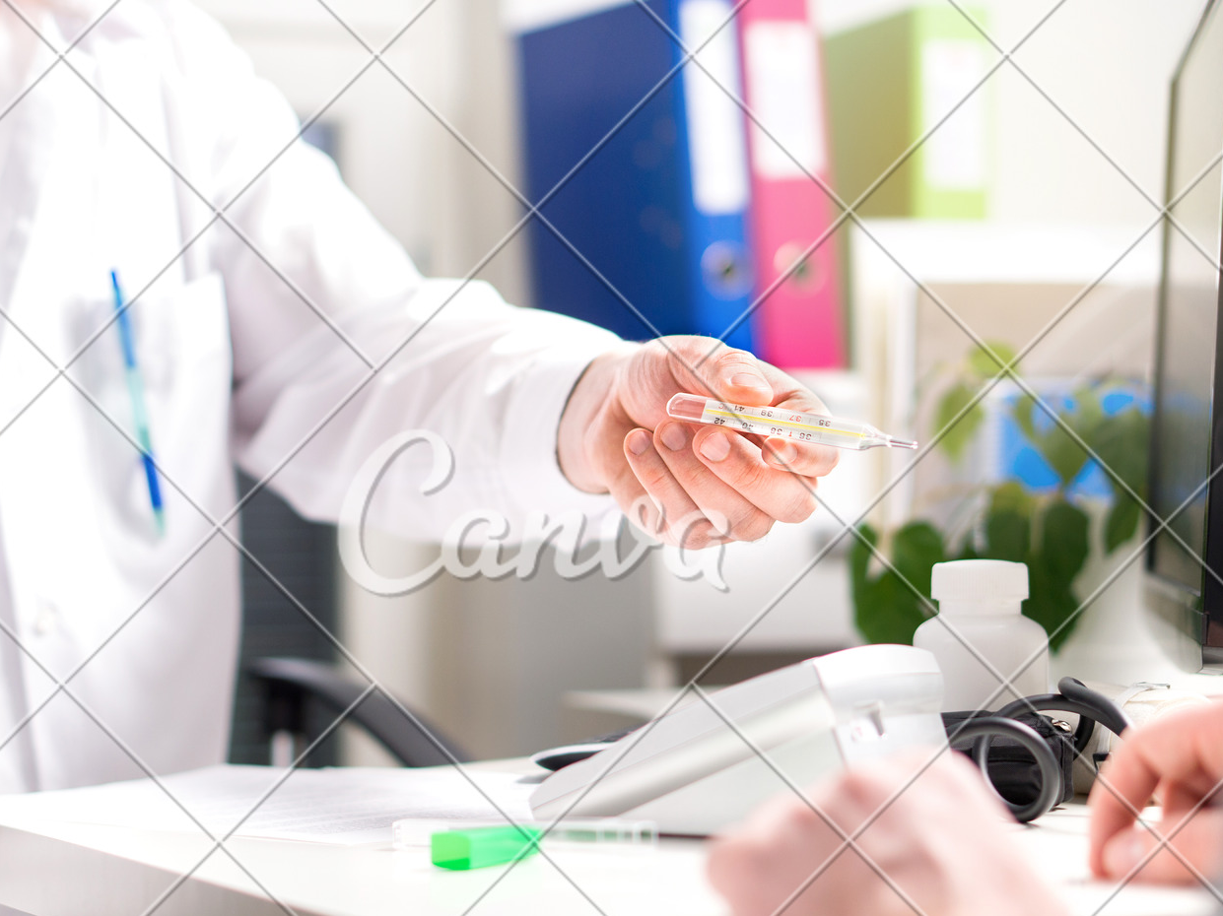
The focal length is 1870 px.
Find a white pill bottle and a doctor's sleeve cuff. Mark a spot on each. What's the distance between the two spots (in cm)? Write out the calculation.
White pill bottle: at (984, 635), depth ≈ 85.4 cm
Doctor's sleeve cuff: at (546, 421), depth ≈ 100.8 cm
Difference in the image plane ≈ 22.6 cm
Depth difference = 100.8 - 85.4 = 15.4 cm
Straight-line distance = sqrt(difference in the image plane^2 + depth difference^2) = sqrt(22.6^2 + 15.4^2) = 27.3 cm
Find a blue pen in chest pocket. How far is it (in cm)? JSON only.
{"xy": [139, 405], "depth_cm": 108.0}
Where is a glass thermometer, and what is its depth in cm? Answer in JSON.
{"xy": [782, 423], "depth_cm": 86.1}
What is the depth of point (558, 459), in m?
1.01
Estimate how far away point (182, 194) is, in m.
1.12
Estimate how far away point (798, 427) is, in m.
0.86
